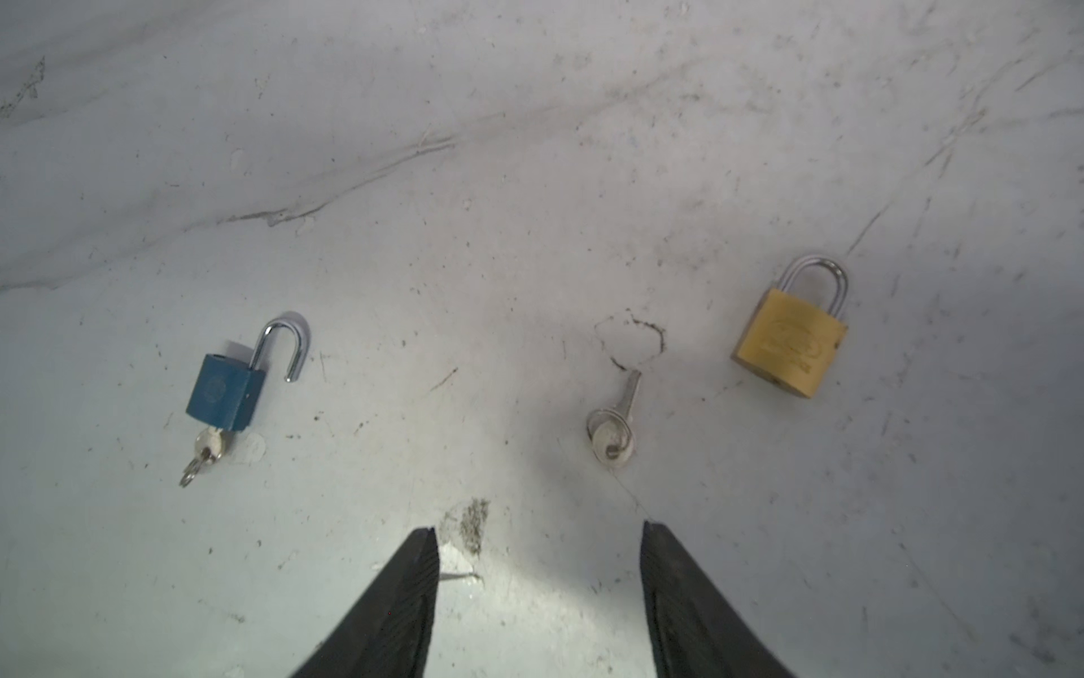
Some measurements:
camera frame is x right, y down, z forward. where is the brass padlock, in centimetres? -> [8.0, 0.3, 11.8]
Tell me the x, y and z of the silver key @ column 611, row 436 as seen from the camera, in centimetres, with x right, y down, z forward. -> [2.7, 3.6, 13.3]
